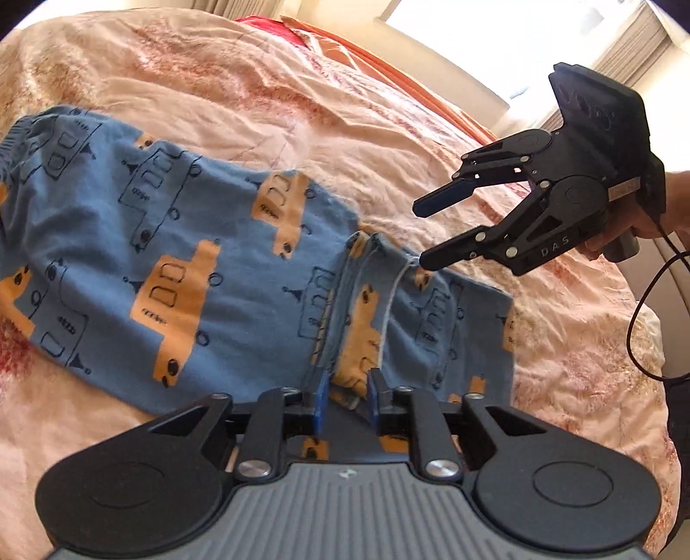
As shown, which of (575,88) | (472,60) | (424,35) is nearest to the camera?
(575,88)

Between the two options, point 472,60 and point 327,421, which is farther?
point 472,60

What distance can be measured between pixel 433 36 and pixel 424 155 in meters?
2.549

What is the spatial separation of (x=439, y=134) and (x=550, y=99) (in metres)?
2.093

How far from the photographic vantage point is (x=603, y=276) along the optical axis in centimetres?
55.4

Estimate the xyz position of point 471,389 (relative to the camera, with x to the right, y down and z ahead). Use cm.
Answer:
(10.3, 7.6, 24.7)

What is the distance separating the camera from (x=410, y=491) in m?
0.051

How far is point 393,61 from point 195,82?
2.309 meters

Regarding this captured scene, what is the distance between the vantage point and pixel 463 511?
44mm

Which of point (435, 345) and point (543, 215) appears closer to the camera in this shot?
point (543, 215)

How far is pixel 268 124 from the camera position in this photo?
293 millimetres

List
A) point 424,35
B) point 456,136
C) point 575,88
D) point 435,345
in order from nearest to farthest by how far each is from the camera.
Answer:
1. point 575,88
2. point 435,345
3. point 456,136
4. point 424,35

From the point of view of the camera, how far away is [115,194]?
16.5 centimetres

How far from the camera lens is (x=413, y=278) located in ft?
0.823

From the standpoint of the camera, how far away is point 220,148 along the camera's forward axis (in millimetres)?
241

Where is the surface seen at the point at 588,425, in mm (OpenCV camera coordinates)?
(342, 180, 333)

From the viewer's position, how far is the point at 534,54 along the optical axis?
1981 mm

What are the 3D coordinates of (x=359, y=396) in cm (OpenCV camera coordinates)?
(0.7, 5.9, 18.8)

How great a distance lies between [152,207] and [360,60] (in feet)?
3.467

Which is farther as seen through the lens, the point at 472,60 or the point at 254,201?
the point at 472,60

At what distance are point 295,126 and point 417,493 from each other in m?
0.354

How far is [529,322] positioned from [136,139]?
43.6 cm

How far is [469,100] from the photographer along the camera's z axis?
2074 mm
